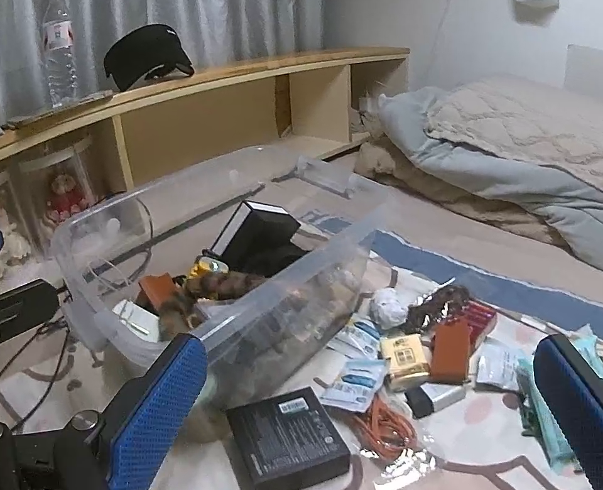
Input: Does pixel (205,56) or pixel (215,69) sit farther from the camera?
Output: pixel (205,56)
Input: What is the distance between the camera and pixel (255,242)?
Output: 54.3 cm
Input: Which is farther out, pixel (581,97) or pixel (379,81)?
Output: pixel (379,81)
